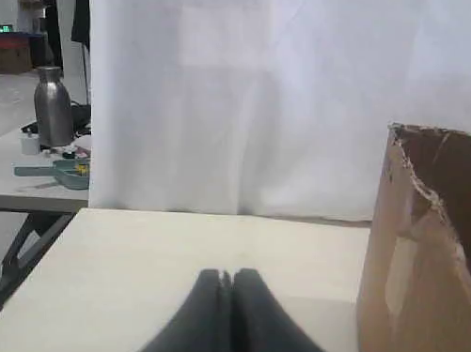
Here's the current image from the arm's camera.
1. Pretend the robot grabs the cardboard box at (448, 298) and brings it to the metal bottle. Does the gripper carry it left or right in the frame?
Left
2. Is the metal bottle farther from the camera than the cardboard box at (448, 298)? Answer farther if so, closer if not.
Farther
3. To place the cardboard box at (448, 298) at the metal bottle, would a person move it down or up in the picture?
Up
